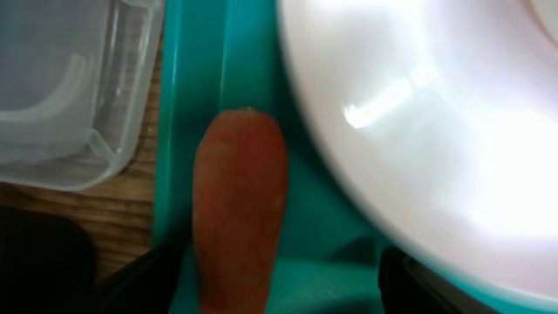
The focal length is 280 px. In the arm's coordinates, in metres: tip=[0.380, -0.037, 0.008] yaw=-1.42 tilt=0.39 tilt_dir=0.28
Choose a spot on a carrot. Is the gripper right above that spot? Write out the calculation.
Carrot: at (239, 192)
Going straight down, the gripper lands at: (277, 258)
Error right in the image: about -0.010 m
Error up in the image: about 0.026 m
Image right, in the arm's axes = (cos(yaw), sin(yaw)) = (cos(-1.42), sin(-1.42)) = (0.150, -0.989)
Image up, in the arm's axes = (-sin(yaw), cos(yaw)) = (0.989, 0.150)
Move = error right * image right + error up * image up = -0.010 * (0.150, -0.989) + 0.026 * (0.989, 0.150) = (0.024, 0.014) m
Goal = tip + move = (0.380, -0.037) + (0.024, 0.014) = (0.404, -0.023) m
Distance to move = sqrt(0.024^2 + 0.014^2) = 0.028 m
Lined up (within 0.02 m)? 0.028 >= 0.02, so no
